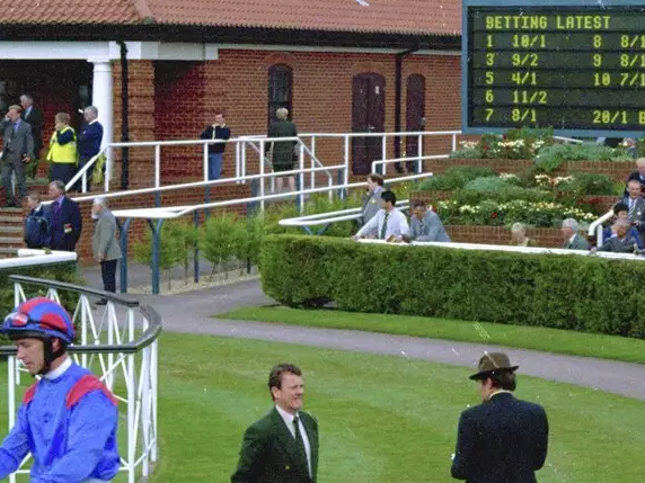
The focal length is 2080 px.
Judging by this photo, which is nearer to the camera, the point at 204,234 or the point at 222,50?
the point at 204,234

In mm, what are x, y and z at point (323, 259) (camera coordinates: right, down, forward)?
(10, 246, 28206)

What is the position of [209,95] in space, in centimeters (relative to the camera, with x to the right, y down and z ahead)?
(-206, -267, 3826)

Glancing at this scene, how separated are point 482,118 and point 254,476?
22426 mm

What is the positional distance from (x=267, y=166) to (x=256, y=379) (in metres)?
16.5

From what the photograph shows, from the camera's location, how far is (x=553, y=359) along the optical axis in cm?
2405

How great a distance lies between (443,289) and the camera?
2741cm

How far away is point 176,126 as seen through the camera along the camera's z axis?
38.5 m

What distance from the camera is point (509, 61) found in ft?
108

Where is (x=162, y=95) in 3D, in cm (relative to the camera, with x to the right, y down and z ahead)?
(-292, -269, 3859)

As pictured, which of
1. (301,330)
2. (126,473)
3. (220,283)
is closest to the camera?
(126,473)

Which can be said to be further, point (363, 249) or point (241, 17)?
point (241, 17)

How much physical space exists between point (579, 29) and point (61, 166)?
860 centimetres

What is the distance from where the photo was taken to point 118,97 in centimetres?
3702

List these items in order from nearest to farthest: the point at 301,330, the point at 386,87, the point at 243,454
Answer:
1. the point at 243,454
2. the point at 301,330
3. the point at 386,87

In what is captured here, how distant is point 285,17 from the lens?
132 ft

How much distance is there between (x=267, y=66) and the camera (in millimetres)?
40211

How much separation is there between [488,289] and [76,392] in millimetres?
18582

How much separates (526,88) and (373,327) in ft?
25.1

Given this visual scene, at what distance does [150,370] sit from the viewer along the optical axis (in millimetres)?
16710

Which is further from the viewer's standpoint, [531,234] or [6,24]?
[6,24]

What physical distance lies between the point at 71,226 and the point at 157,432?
9.51 metres

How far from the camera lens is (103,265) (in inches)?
1137
